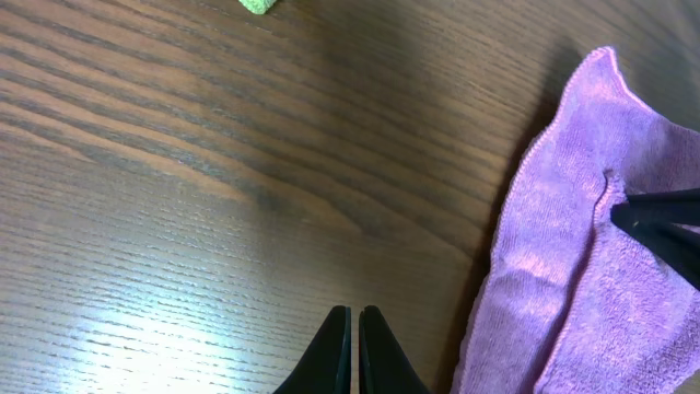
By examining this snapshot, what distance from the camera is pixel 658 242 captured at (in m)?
0.22

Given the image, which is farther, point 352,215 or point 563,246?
point 563,246

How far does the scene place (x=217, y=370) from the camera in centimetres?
17.5

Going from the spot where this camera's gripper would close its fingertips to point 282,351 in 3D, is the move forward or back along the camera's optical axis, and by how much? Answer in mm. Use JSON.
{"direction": "forward", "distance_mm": 90}

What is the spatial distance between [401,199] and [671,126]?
0.22 metres

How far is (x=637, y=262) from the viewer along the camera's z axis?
0.815ft

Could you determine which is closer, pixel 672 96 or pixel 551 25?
pixel 551 25

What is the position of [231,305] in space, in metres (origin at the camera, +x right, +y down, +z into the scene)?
(-0.061, 0.055, 0.178)

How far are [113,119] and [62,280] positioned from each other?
0.08 m

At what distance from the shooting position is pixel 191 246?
17.4cm

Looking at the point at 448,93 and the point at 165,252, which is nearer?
the point at 165,252

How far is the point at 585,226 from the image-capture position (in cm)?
23.9

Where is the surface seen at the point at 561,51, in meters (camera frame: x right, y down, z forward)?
(0.143, -0.100, 0.242)

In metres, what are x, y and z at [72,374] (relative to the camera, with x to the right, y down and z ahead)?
(-0.127, 0.080, 0.158)

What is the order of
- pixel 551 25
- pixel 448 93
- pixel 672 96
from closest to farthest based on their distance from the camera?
pixel 448 93 < pixel 551 25 < pixel 672 96

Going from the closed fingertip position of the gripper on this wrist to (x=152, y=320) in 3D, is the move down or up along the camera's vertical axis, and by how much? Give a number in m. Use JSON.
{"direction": "down", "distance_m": 0.025}

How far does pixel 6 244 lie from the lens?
15.3 cm

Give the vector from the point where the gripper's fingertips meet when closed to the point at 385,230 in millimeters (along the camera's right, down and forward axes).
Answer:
(19, -15, 107)

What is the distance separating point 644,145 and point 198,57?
304mm

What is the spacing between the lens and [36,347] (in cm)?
15.5

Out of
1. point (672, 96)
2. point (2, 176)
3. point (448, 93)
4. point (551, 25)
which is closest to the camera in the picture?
point (2, 176)

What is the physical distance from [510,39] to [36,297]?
293 millimetres

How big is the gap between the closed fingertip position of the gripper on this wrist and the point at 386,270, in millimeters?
109

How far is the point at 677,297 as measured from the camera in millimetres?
258

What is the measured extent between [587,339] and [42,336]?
0.31 m

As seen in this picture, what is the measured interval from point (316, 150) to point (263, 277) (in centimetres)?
7.2

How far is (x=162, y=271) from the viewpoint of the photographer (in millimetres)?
170
